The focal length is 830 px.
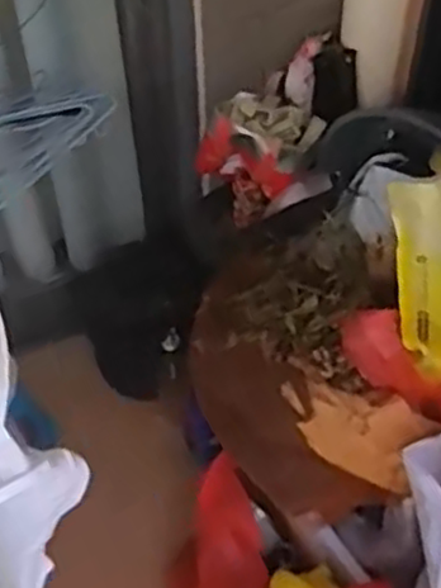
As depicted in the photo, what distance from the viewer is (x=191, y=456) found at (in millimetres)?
1493

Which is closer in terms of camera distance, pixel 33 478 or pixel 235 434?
pixel 33 478

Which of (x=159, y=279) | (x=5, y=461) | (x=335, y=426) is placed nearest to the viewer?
(x=5, y=461)

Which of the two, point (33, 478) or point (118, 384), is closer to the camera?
point (33, 478)

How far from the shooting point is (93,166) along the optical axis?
4.869 ft

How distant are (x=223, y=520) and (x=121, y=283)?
51.2cm

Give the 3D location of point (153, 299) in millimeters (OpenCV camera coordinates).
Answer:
(-121, 8, 1503)

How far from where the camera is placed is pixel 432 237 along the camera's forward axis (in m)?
0.93

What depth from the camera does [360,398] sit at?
3.380ft

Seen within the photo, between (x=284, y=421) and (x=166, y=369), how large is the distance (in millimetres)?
373

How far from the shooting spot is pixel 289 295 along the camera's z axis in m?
1.04

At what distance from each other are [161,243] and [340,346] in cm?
55.9

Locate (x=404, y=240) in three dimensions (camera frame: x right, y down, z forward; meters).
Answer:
(0.205, -0.062, 0.929)

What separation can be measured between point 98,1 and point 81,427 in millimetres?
762

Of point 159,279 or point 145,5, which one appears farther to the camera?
point 159,279

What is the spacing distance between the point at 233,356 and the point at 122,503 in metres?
0.52

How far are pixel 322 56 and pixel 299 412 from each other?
495 mm

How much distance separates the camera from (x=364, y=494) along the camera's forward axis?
104.4 cm

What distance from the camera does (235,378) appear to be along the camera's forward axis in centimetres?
108.1

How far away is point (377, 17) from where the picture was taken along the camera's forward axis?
42.72 inches

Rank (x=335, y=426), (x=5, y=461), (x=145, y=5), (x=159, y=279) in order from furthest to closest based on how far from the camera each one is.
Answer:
(x=159, y=279), (x=145, y=5), (x=335, y=426), (x=5, y=461)

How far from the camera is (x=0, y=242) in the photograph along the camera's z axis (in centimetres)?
161.8

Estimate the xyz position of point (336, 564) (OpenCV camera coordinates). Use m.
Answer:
(0.148, 0.343, 1.125)
